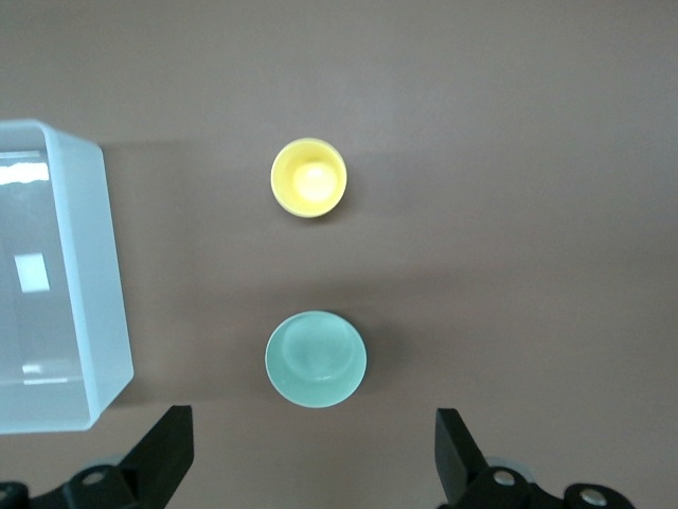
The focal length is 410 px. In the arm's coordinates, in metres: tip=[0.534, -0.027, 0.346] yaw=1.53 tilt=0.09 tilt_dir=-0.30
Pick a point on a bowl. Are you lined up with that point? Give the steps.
Bowl: at (316, 358)
Where the gripper would land: (340, 260)
Offset right in the picture ≈ -0.035 m
Offset up in the picture ≈ -0.130 m
Picture right, in the arm's axes = (cos(yaw), sin(yaw)) = (cos(1.53), sin(1.53)) = (0.041, 0.999)
Picture up, in the arm's axes = (-sin(yaw), cos(yaw)) = (-0.999, 0.041)
Move = offset right * picture right + offset up * picture up = -0.035 * (0.041, 0.999) + (-0.130) * (-0.999, 0.041) = (0.128, -0.040) m
Goal = tip + move = (0.534, -0.027) + (0.128, -0.040) = (0.662, -0.067) m
Length of the move = sqrt(0.128^2 + (-0.040)^2) = 0.134 m
Lined up (within 0.02 m)? 0.134 >= 0.02, so no
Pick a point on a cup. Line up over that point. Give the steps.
Cup: at (308, 177)
Where the gripper would land: (340, 260)
Offset right in the picture ≈ -0.035 m
Offset up in the picture ≈ 0.101 m
Picture right, in the arm's axes = (cos(yaw), sin(yaw)) = (cos(1.53), sin(1.53)) = (0.041, 0.999)
Picture up, in the arm's axes = (-sin(yaw), cos(yaw)) = (-0.999, 0.041)
Move = offset right * picture right + offset up * picture up = -0.035 * (0.041, 0.999) + 0.101 * (-0.999, 0.041) = (-0.102, -0.031) m
Goal = tip + move = (0.534, -0.027) + (-0.102, -0.031) = (0.432, -0.058) m
Length of the move = sqrt((-0.102)^2 + (-0.031)^2) = 0.107 m
Already lined up (within 0.02 m)? 0.107 >= 0.02, so no
